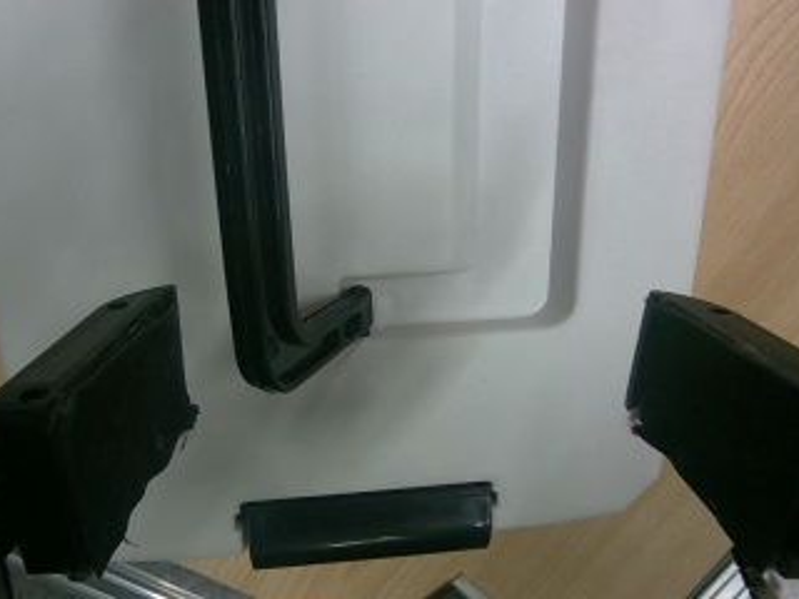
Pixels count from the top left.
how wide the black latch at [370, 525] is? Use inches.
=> 0.7 in
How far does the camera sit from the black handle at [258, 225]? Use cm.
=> 9.1 cm
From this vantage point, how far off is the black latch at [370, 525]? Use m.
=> 0.152 m
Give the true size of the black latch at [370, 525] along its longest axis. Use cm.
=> 7.0 cm
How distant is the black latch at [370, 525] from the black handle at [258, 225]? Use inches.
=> 3.9 in
